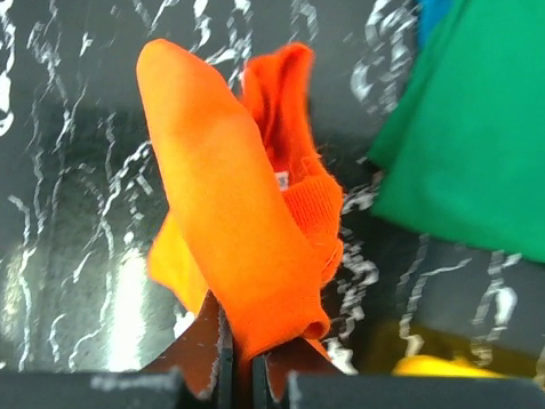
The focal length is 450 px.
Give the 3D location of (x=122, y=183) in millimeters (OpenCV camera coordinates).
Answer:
(-122, -17, 360)

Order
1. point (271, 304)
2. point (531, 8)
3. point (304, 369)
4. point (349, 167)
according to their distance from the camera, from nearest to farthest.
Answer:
point (304, 369) → point (271, 304) → point (531, 8) → point (349, 167)

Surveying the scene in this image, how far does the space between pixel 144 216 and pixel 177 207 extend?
0.838ft

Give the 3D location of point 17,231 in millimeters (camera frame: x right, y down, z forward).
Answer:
(-217, 23, 367)

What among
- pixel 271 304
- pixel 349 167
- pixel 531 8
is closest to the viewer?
pixel 271 304

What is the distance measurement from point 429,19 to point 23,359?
16.53 inches

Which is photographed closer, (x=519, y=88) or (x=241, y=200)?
(x=241, y=200)

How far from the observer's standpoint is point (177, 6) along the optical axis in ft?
1.190

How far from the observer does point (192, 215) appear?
4.38 inches

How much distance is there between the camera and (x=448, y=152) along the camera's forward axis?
0.292 m

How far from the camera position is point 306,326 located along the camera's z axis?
97mm

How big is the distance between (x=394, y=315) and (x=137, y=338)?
20.5 centimetres

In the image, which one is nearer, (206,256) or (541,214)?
(206,256)

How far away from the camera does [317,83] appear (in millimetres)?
350

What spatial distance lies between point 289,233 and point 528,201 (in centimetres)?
24.0

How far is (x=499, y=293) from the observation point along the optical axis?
1.088ft

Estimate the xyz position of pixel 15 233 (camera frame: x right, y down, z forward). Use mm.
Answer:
(-219, 25, 367)

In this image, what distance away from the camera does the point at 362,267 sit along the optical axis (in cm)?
34.1

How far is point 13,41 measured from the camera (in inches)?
14.73

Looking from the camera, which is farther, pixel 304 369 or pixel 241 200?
pixel 241 200

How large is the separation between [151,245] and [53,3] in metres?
0.218

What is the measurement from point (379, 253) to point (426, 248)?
0.112 ft

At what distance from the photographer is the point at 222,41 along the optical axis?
0.358 meters
